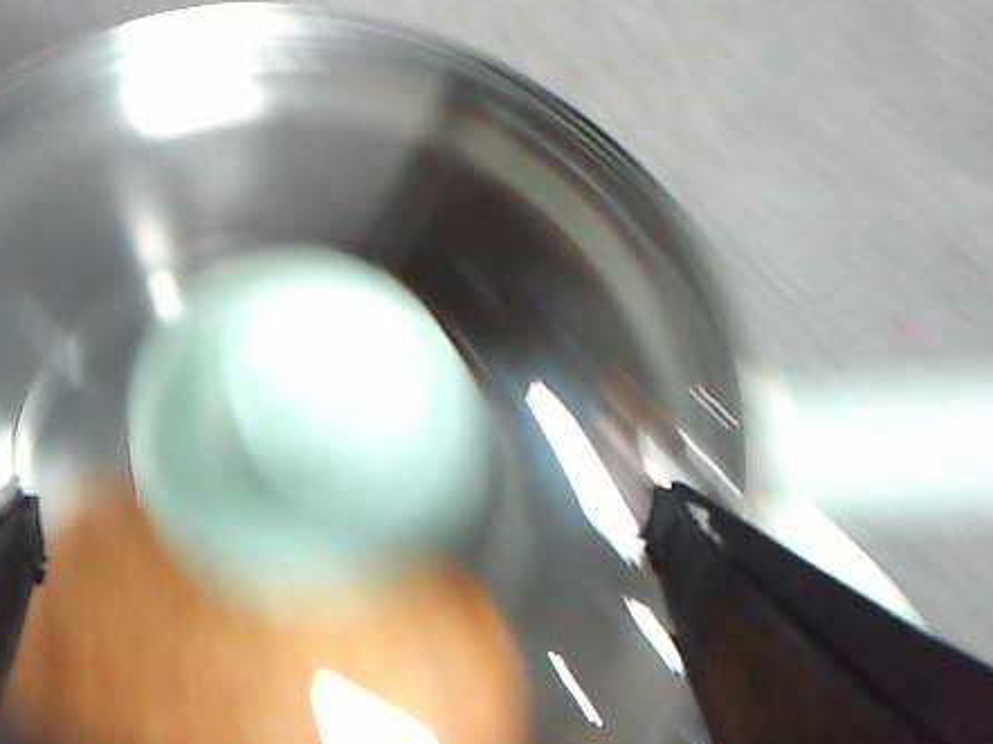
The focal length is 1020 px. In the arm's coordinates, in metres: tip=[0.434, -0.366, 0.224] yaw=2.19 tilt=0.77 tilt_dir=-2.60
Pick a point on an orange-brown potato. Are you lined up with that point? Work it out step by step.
Orange-brown potato: at (272, 668)
Where the gripper would land if lowered straight down: (344, 545)
Offset right in the picture ≈ -0.010 m
Offset up in the picture ≈ -0.014 m
Picture right, in the arm's axes = (cos(yaw), sin(yaw)) = (cos(2.19), sin(2.19)) = (-0.580, 0.814)
Picture up, in the arm's axes = (-sin(yaw), cos(yaw)) = (-0.814, -0.580)
Move = offset right × picture right + offset up × picture up = -0.010 × (-0.580, 0.814) + (-0.014) × (-0.814, -0.580) = (0.017, 0.000) m
Target = tip + move = (0.434, -0.366) + (0.017, 0.000) = (0.451, -0.366) m
Length of the move = √(0.017² + 0.000²) = 0.017 m
Lined up (within 0.02 m)? 0.017 < 0.02, so yes
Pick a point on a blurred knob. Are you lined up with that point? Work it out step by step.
Blurred knob: at (311, 419)
Where the gripper would land if lowered straight down: (344, 545)
Offset right in the picture ≈ -0.005 m
Offset up in the picture ≈ 0.015 m
Picture right, in the arm's axes = (cos(yaw), sin(yaw)) = (cos(2.19), sin(2.19)) = (-0.580, 0.814)
Picture up, in the arm's axes = (-sin(yaw), cos(yaw)) = (-0.814, -0.580)
Move = offset right × picture right + offset up × picture up = -0.005 × (-0.580, 0.814) + 0.015 × (-0.814, -0.580) = (-0.009, -0.013) m
Target = tip + move = (0.434, -0.366) + (-0.009, -0.013) = (0.425, -0.379) m
Length of the move = √((-0.009)² + (-0.013)²) = 0.016 m
Lined up (within 0.02 m)? 0.016 < 0.02, so yes
